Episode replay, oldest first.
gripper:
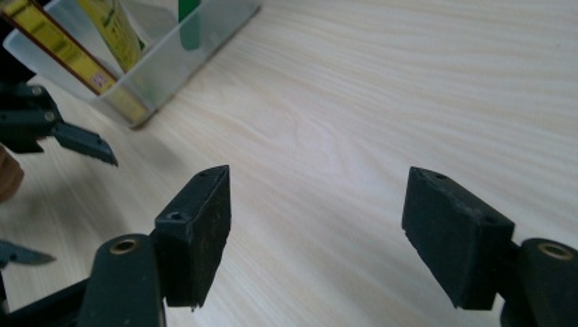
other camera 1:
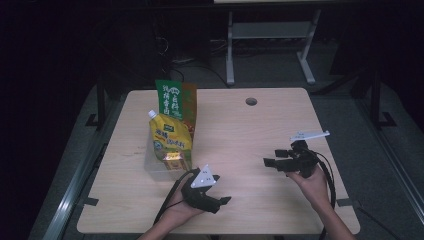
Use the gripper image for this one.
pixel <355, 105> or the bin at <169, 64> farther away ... the bin at <169, 64>
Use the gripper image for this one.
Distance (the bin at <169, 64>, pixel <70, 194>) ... 15.8 centimeters
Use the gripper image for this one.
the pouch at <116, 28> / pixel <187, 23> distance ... 6.1 centimeters
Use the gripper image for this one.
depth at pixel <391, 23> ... 26.1 centimeters
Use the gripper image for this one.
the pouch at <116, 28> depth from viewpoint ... 26.0 centimeters
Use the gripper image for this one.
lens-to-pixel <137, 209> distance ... 24.2 centimeters
